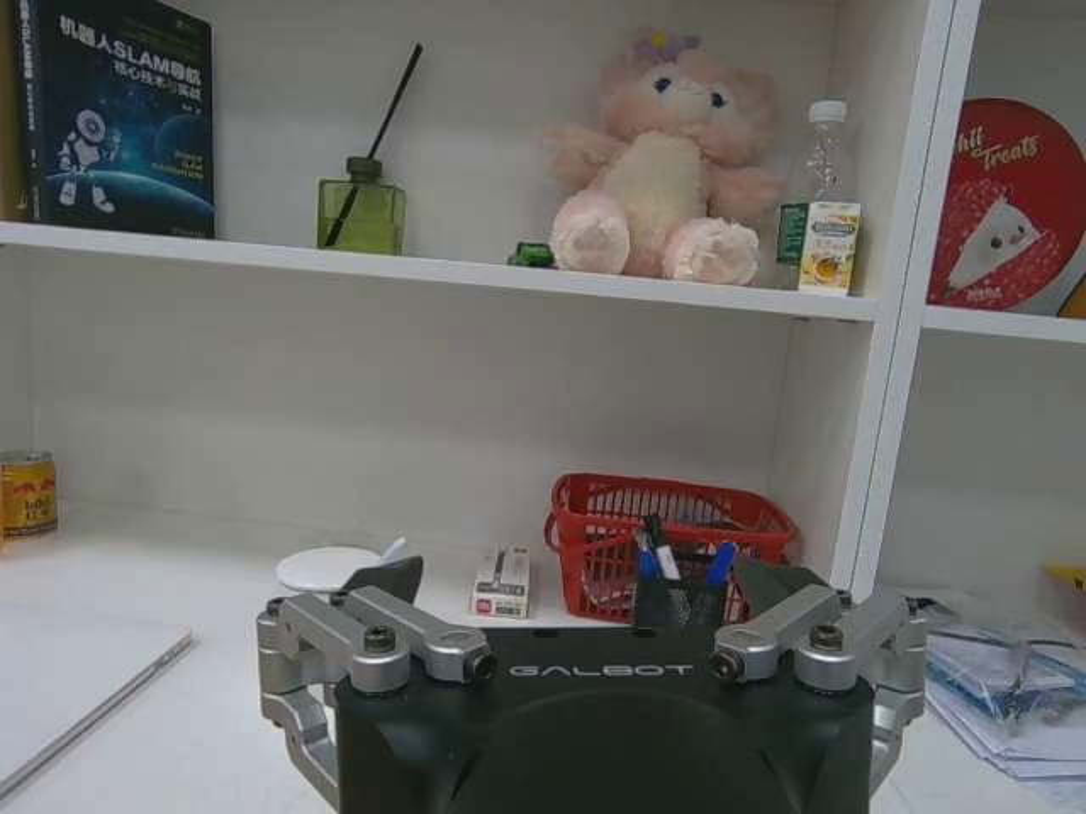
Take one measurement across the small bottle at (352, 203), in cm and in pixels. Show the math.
Real size ≈ 9.3 cm
Opposite edges: (320, 202), (405, 207)
Size in the image = √((405 − 320)² + (207 − 202)²) = 85 px
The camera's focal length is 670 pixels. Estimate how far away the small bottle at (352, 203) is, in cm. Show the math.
Depth = focal length × real size ÷ size in the image = 670 × 9.3 ÷ 85 = 73.3 cm
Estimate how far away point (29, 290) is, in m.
0.819
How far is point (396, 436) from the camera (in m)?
0.815
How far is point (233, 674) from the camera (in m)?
0.519
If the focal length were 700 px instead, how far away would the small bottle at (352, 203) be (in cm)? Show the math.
Depth = focal length × real size ÷ size in the image = 700 × 9.3 ÷ 85 = 76.6 cm
